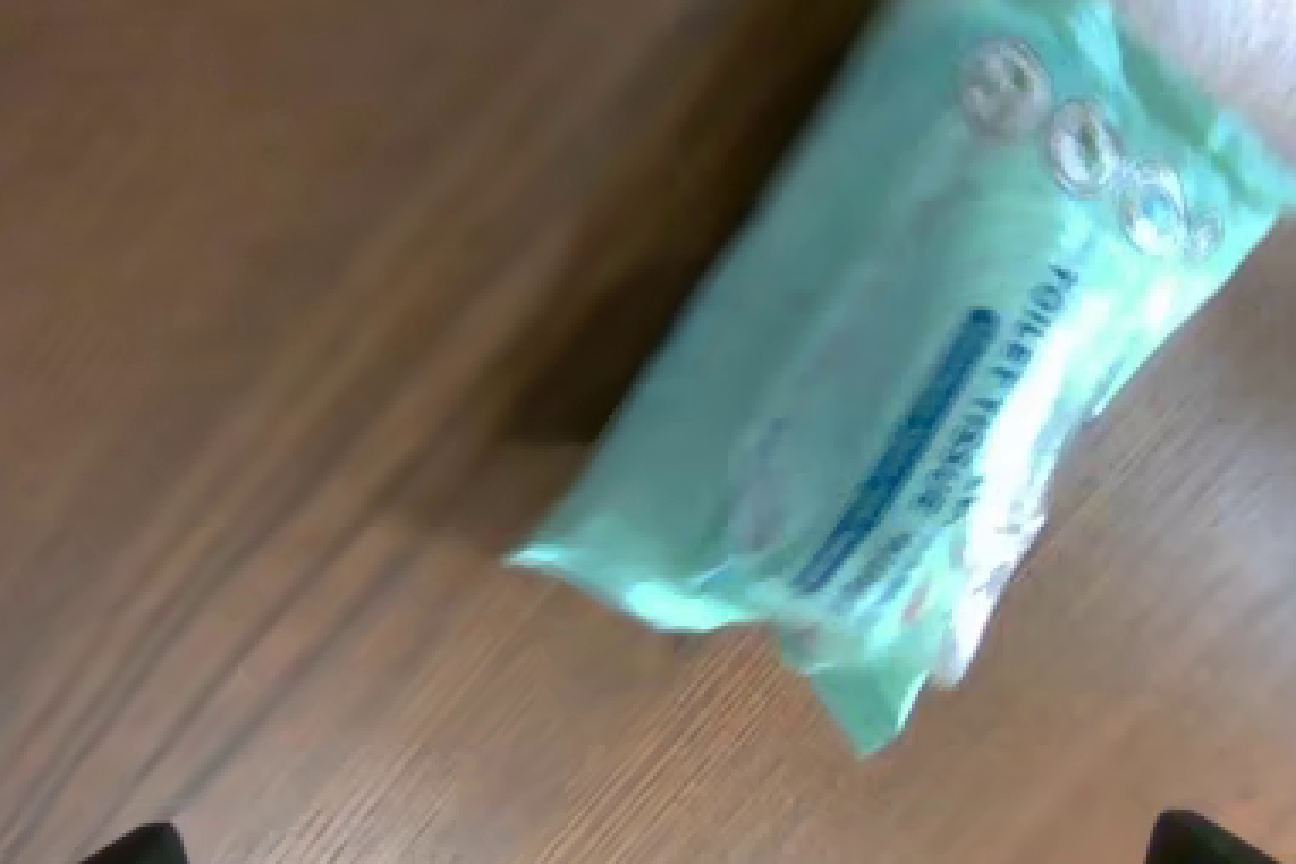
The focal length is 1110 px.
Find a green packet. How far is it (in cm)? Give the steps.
Pixel: (1025, 195)
Endpoints: (761, 623), (1134, 42)
Apparent span = sqrt((1134 - 761)^2 + (623 - 42)^2) = 690 px
Real span: about 10.3 cm
Depth = focal length * real span / apparent span = 1110 * 10.3 / 690 = 16.6 cm
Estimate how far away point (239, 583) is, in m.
0.182
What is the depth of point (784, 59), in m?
0.178
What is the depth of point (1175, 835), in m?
0.089
